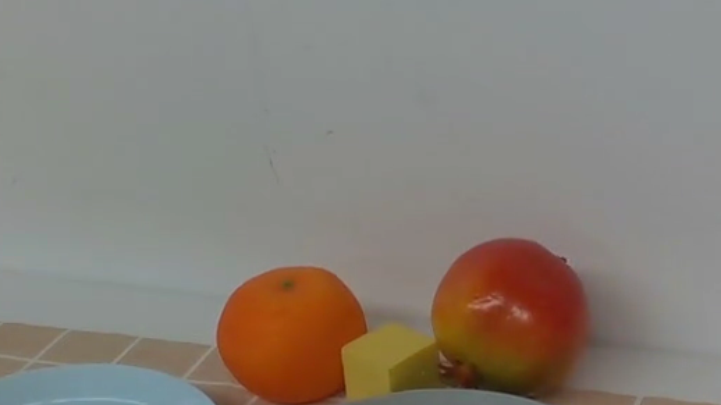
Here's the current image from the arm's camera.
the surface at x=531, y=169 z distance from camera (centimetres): 65
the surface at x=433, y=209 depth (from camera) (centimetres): 68
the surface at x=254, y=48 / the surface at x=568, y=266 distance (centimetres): 20
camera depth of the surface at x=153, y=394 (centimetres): 65
